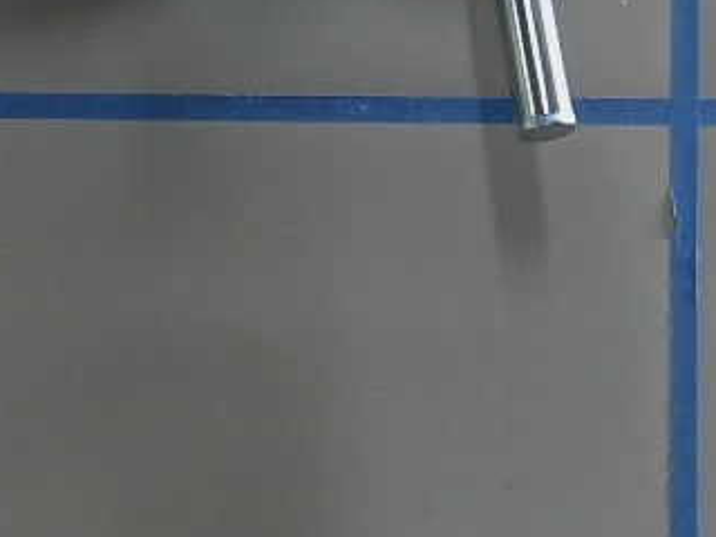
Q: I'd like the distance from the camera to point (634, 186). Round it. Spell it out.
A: Fifteen inches.
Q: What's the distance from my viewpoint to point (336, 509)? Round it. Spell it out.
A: Fifteen inches.
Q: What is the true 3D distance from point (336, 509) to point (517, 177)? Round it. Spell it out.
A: Five inches.
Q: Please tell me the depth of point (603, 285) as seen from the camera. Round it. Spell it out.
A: Fifteen inches.
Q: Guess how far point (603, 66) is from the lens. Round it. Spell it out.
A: Fifteen inches.
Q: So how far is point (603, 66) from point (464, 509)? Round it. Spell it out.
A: Seven inches.
